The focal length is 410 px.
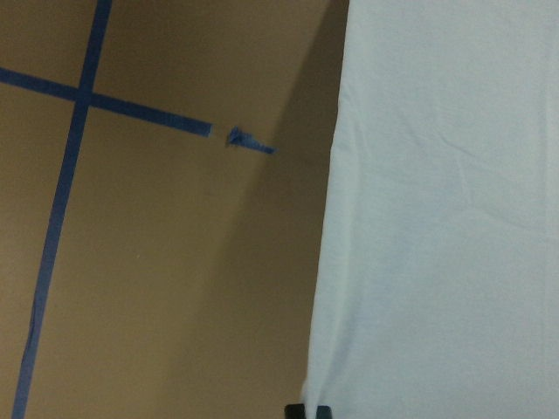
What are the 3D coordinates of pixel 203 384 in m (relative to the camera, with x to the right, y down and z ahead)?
(-0.058, 0.131, 0.307)

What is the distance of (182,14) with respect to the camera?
10.95 inches

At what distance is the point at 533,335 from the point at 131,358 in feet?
0.956

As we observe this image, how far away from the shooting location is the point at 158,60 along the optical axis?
281mm

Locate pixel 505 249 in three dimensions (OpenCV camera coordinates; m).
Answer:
(0.156, 0.026, 0.282)

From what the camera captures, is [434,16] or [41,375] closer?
[434,16]

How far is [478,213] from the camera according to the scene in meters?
0.279

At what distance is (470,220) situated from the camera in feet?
0.912

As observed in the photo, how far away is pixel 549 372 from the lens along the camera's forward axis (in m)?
0.284

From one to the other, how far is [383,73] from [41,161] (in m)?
0.247

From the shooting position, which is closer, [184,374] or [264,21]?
[264,21]

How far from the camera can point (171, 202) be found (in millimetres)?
292

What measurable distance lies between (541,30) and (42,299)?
40.0cm

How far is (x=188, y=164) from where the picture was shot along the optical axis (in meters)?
0.288

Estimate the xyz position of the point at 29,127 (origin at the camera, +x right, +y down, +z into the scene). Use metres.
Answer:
(-0.178, -0.060, 0.288)

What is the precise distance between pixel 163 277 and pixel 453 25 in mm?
266

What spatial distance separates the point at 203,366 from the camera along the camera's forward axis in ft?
1.002

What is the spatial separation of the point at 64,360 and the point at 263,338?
153mm

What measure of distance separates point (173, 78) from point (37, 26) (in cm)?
10.1

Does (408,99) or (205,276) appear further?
(205,276)

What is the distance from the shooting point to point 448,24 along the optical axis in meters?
0.269
